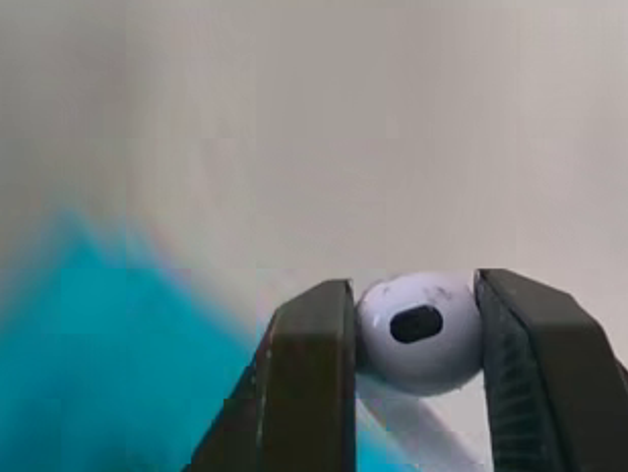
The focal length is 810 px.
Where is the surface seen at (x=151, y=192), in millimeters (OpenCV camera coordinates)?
(-32, -9, 163)

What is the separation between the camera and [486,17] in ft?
0.566

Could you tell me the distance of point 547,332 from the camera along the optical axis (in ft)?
0.245

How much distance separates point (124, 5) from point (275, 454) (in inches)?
5.21

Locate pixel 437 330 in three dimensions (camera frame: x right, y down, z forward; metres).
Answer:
(0.015, 0.011, 0.095)

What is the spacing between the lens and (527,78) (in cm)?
16.9

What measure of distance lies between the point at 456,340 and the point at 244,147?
83 millimetres

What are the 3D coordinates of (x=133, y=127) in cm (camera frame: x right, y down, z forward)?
(-3.7, -2.2, 16.7)

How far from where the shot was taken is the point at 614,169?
163mm

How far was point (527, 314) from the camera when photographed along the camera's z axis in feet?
0.259

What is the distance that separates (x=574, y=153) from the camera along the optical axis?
0.539 ft

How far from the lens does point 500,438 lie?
3.24 inches

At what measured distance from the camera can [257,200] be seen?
16.3cm

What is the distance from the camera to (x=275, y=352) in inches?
3.03
